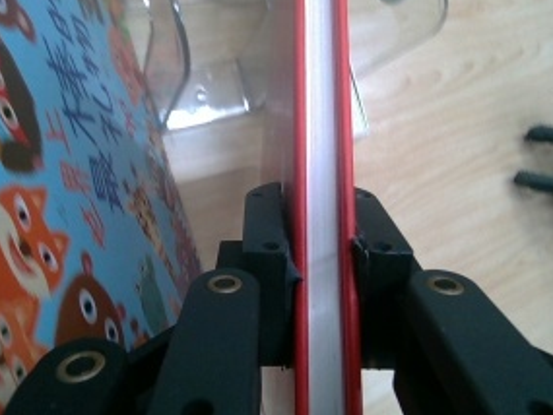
range to the surface at <505, 200> = 0.47 m
the surface at <82, 398> range from camera = 0.05 m
camera range to the surface at <526, 220> = 0.48 m
